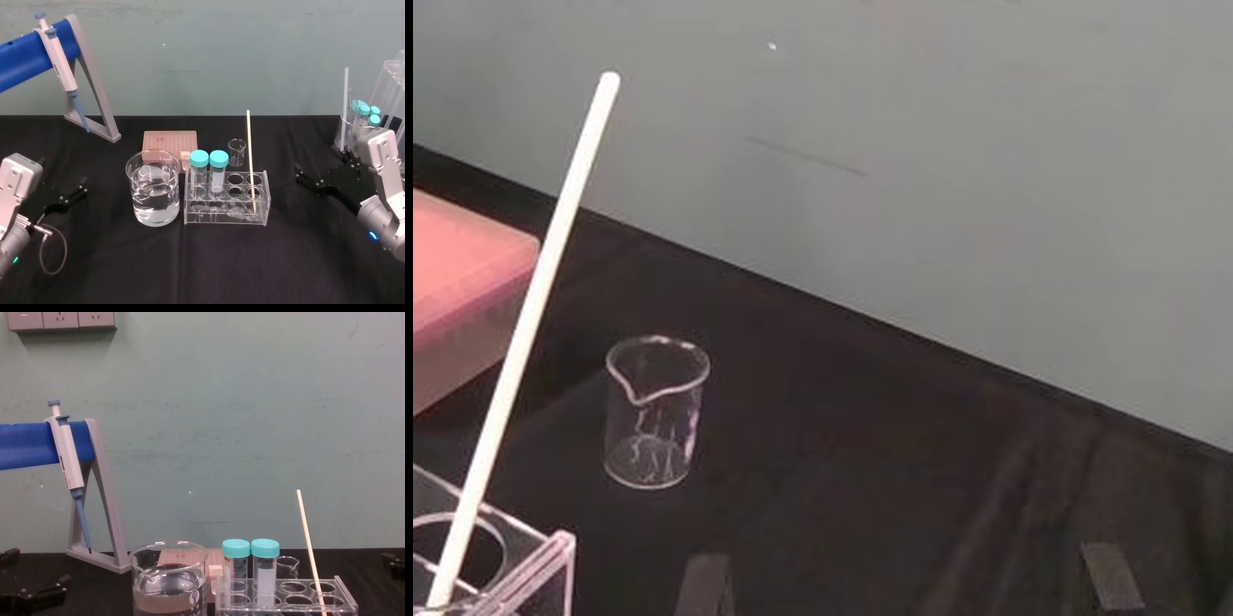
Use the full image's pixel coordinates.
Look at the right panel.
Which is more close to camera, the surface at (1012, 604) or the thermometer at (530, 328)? The thermometer at (530, 328).
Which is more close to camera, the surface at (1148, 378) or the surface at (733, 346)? The surface at (733, 346).
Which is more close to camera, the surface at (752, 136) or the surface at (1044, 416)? The surface at (1044, 416).
